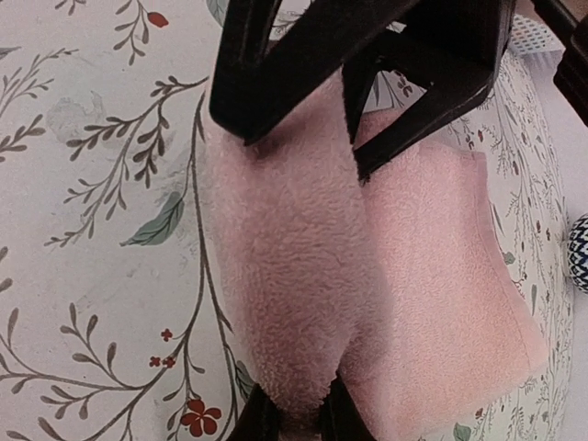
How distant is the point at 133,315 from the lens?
0.091 metres

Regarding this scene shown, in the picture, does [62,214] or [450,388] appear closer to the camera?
[62,214]

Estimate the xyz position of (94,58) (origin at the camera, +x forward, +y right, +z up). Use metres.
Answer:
(0.096, -0.080, 0.064)

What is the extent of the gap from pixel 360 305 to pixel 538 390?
0.338 meters

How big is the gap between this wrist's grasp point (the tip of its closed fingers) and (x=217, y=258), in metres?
0.050

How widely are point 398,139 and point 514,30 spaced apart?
16.02 inches

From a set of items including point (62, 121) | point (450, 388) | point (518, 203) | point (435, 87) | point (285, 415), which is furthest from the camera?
point (518, 203)

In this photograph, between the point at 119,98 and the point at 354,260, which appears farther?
the point at 119,98

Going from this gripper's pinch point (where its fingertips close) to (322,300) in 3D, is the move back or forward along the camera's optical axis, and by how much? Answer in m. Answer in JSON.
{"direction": "back", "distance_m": 0.020}

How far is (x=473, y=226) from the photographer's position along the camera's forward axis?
0.181 metres

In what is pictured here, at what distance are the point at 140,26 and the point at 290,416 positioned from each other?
153 mm

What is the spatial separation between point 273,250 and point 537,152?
0.414 m

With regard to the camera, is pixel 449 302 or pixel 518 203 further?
pixel 518 203

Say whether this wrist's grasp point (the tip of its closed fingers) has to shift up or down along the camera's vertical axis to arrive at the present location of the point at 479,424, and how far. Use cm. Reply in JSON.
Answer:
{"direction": "down", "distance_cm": 10.1}

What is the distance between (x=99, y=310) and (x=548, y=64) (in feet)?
2.154

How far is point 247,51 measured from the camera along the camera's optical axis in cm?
6.5

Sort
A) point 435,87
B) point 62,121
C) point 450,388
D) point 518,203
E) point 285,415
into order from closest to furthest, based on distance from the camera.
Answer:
1. point 285,415
2. point 62,121
3. point 435,87
4. point 450,388
5. point 518,203

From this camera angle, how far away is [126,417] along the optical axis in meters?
0.081

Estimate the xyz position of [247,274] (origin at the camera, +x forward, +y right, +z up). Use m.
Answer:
(0.074, -0.012, -0.013)

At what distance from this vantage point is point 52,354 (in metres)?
0.074

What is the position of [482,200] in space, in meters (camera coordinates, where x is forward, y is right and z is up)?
(0.196, 0.134, 0.013)

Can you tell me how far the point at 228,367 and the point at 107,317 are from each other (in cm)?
4.6

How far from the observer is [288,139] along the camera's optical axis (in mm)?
80

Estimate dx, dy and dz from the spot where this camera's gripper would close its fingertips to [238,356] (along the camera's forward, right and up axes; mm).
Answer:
(12, -22, 2)

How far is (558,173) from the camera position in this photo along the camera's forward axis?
36.4cm

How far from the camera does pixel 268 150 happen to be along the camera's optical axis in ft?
0.259

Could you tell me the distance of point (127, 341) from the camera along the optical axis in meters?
0.088
